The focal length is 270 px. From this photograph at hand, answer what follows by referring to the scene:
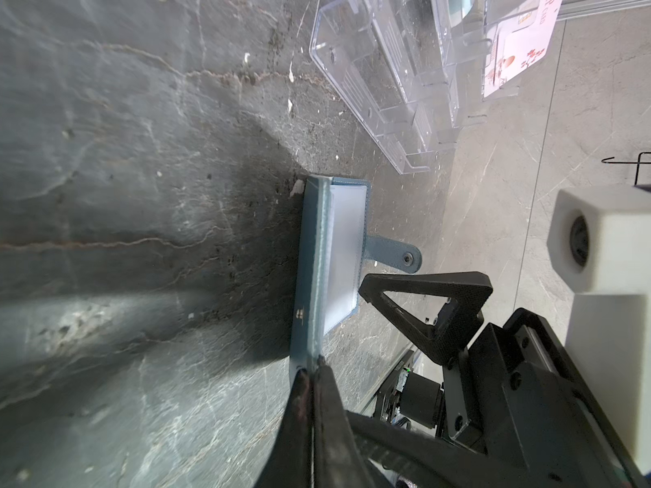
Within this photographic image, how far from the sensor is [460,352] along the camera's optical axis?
0.624 feet

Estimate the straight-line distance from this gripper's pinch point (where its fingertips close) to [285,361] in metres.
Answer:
0.08

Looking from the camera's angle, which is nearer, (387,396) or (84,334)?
(84,334)

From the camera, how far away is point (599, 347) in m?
0.11

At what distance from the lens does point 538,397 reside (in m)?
0.11

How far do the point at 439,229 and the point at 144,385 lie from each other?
0.66m

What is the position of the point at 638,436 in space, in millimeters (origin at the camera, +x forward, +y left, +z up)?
(101, -106, -61)

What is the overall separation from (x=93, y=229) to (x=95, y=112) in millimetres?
29

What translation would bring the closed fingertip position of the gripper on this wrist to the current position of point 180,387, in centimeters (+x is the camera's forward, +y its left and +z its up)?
(0.9, 5.1, -0.5)

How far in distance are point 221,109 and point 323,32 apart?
82 millimetres

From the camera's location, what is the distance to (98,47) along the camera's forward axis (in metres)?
0.07

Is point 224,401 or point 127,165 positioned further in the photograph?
point 224,401

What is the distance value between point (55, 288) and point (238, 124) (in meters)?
0.08

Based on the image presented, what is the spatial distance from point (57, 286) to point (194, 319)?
0.147 ft

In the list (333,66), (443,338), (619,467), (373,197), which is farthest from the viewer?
(373,197)

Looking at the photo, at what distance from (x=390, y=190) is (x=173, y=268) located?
240 millimetres

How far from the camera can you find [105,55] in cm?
6.6

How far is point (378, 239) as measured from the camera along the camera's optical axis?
22.4 cm

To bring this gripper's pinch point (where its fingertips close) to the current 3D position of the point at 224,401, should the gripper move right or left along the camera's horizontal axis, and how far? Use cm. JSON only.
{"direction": "left", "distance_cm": 4.2}

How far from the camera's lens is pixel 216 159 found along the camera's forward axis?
100 millimetres

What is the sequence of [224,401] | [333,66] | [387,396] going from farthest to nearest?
[387,396] > [333,66] > [224,401]

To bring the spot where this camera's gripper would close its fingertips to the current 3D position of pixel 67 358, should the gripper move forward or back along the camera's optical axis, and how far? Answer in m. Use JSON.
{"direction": "back", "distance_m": 0.024}

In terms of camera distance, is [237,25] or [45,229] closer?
[45,229]

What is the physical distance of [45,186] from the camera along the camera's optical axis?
6.2 centimetres

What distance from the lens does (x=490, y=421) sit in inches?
5.73

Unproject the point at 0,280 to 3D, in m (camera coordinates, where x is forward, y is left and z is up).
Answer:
(0.059, 0.073, -0.008)

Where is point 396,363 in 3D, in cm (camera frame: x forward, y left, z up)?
(47.0, -11.7, -18.5)
